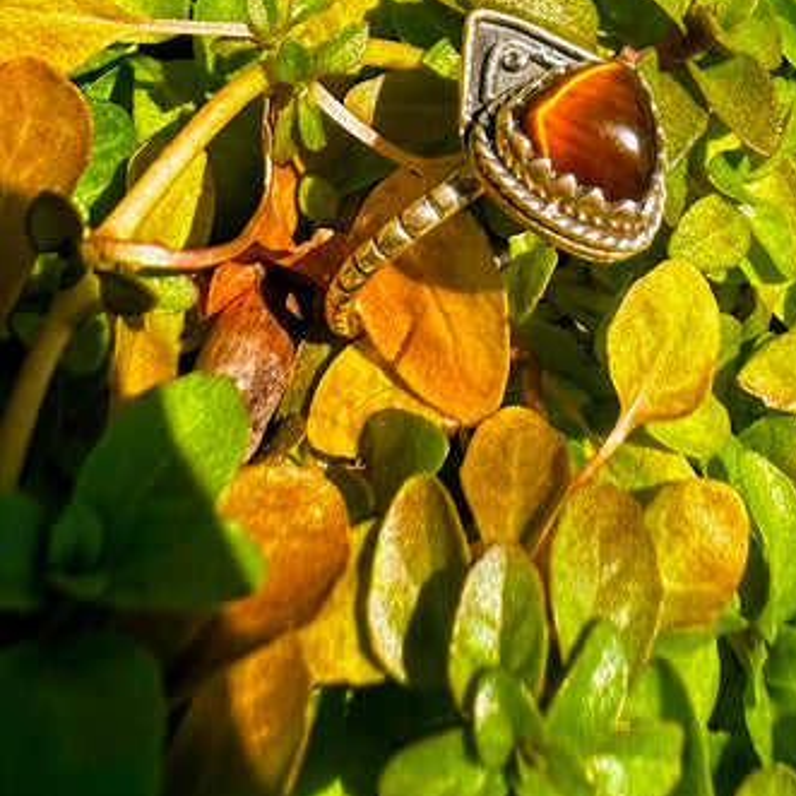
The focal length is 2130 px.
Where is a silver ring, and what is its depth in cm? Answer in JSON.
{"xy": [535, 155], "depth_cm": 13.2}
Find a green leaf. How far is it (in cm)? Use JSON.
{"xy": [171, 496], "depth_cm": 12.7}
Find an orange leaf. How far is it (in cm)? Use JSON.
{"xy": [438, 311], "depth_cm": 14.8}
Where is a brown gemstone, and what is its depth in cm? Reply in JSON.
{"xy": [597, 128], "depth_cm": 13.4}
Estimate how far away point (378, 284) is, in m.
0.15
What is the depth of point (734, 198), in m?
0.16
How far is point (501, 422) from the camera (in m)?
0.14
